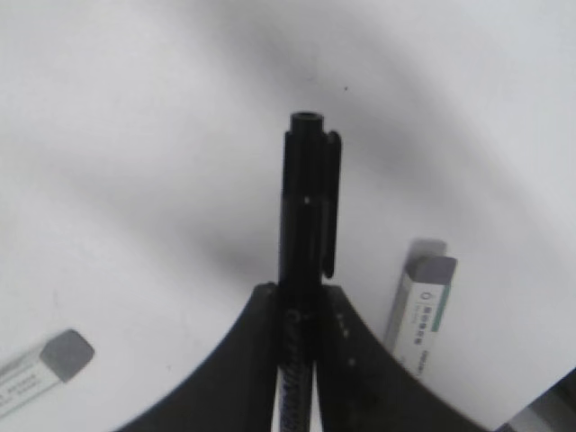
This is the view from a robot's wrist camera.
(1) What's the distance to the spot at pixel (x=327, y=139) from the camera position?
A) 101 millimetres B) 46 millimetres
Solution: A
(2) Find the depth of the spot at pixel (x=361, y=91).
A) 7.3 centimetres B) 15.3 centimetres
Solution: B
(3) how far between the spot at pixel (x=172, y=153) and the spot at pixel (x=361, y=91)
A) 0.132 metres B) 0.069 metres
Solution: B
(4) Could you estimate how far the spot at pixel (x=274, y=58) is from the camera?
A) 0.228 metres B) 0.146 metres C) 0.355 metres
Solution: B
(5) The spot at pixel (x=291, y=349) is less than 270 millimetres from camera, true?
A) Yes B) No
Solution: A
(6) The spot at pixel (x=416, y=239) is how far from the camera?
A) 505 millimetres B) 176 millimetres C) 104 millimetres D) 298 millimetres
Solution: B
